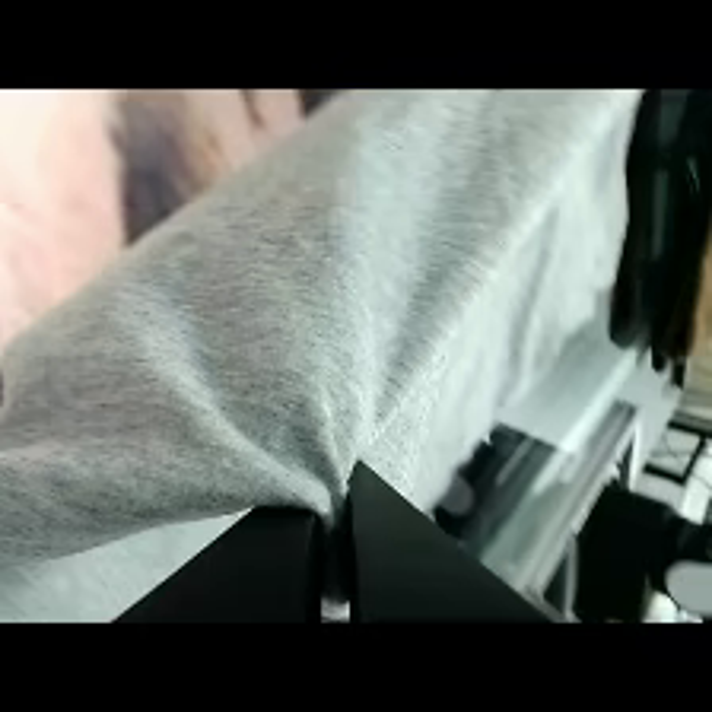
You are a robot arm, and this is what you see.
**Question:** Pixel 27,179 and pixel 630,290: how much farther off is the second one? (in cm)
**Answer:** 60.2cm

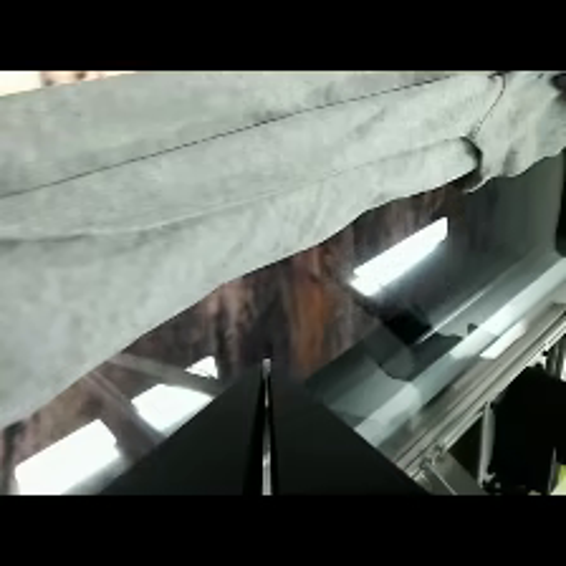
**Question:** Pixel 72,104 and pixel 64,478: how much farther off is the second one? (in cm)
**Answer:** 8.0cm

